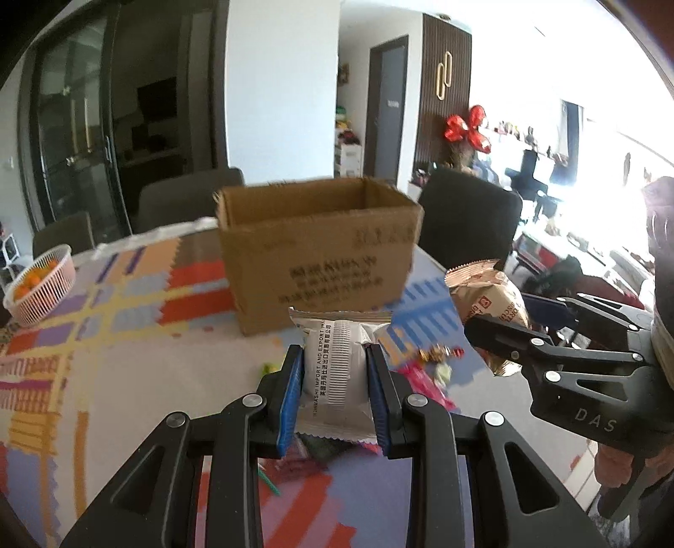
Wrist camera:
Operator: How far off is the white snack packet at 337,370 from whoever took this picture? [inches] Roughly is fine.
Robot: 4in.
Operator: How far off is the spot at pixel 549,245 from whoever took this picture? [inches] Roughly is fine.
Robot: 57in.
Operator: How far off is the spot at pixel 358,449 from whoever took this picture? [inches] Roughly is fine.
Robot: 8in.
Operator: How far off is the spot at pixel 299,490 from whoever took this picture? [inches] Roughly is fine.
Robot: 7in.
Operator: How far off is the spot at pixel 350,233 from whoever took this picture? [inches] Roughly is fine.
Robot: 11in.
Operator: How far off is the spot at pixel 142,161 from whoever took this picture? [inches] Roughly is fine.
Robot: 91in.
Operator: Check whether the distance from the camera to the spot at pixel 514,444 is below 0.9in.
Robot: No.
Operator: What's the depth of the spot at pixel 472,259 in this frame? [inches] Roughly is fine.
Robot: 28in.
